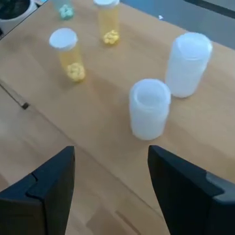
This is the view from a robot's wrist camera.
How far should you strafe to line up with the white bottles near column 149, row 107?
right 31 millimeters
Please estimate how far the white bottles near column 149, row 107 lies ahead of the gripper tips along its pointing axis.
59 millimeters
